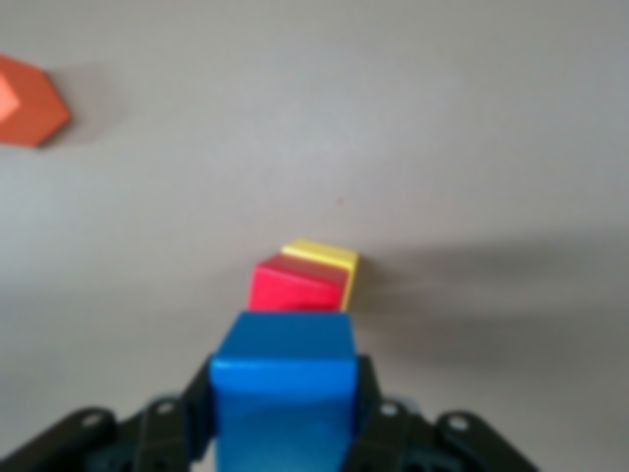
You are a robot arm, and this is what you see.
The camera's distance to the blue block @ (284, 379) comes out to 132 mm.
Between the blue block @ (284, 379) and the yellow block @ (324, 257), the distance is 135 mm.
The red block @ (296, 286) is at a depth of 211 mm.
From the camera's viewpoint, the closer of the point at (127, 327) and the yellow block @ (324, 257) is the yellow block @ (324, 257).
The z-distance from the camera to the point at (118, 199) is 330 mm.
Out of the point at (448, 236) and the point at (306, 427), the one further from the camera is the point at (448, 236).
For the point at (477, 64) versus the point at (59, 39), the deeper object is the point at (59, 39).
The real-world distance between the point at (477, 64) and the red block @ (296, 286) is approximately 205 mm.
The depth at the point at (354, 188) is 293 mm.
